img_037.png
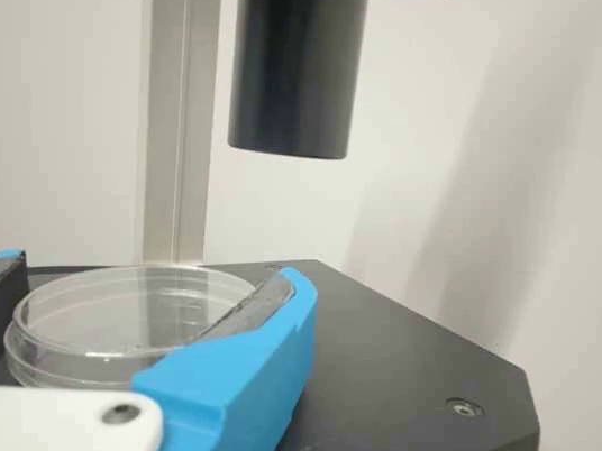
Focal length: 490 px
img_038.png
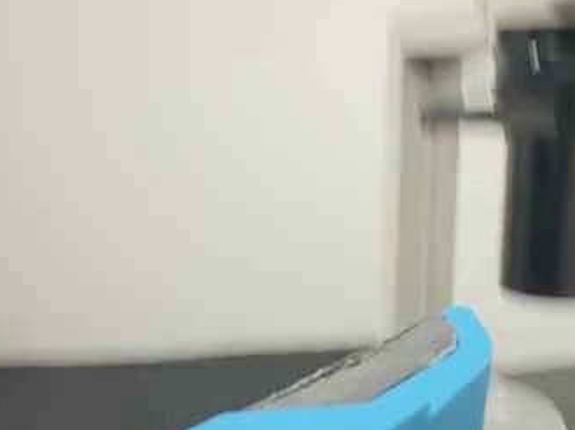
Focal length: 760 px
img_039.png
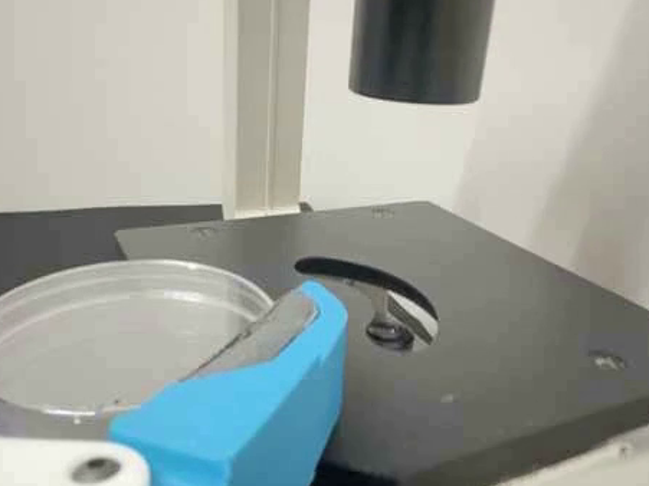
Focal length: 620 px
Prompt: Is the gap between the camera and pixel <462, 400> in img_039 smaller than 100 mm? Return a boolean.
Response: false

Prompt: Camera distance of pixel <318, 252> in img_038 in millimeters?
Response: Pixel <318, 252> in img_038 sits 943 mm from the camera.

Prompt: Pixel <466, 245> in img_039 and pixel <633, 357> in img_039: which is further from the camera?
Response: Between pixel <466, 245> in img_039 and pixel <633, 357> in img_039, the one lying at greater depth is pixel <466, 245> in img_039.

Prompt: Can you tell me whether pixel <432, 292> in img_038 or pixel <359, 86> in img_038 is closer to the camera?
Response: Comparing how far pixel <432, 292> in img_038 and pixel <359, 86> in img_038 are from the camera, the nearer is pixel <432, 292> in img_038.

